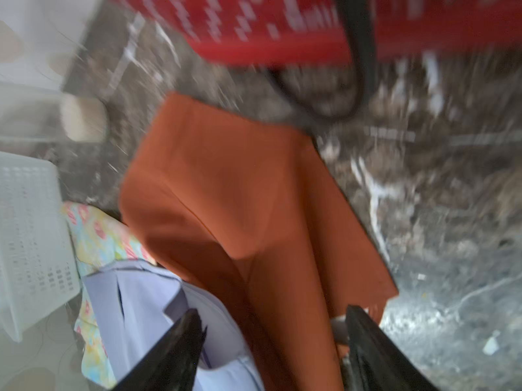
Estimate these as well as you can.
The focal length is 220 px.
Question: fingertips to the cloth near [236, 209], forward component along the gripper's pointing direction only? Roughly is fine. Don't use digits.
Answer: ninety-one millimetres

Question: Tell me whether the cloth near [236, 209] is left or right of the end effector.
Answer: left

